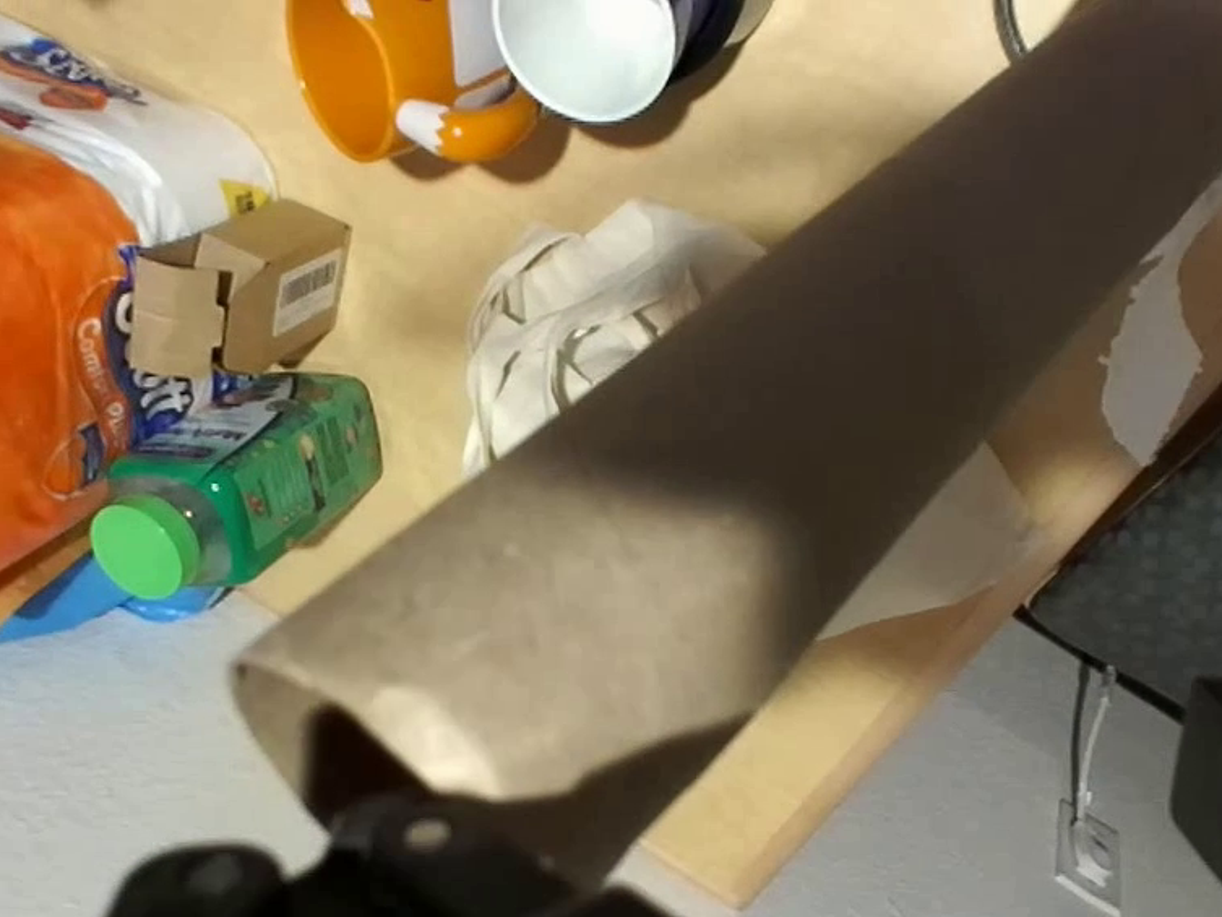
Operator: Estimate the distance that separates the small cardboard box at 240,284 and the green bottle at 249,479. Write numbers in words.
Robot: eleven centimetres
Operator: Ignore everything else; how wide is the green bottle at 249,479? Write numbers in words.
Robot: ten centimetres
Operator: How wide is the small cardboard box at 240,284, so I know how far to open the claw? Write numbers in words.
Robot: ten centimetres
